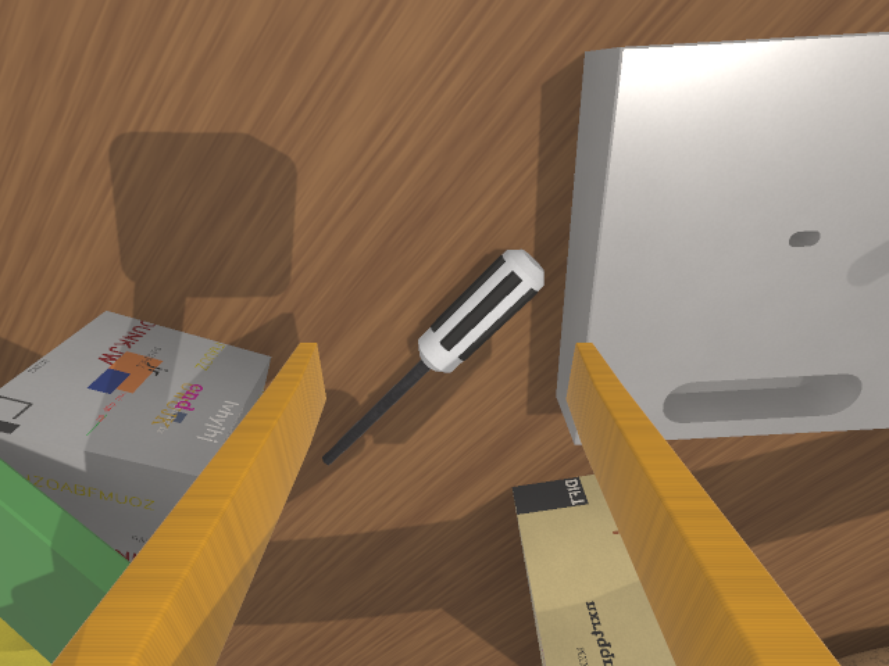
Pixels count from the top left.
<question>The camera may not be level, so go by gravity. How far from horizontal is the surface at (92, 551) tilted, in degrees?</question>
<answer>90°</answer>
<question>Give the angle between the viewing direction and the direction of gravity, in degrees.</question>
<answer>29°</answer>
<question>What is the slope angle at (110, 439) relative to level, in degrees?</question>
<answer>90°</answer>
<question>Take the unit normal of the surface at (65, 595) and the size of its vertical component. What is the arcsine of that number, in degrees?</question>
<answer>64°</answer>
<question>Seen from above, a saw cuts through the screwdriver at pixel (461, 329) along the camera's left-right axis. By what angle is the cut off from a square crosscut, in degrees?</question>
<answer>44°</answer>
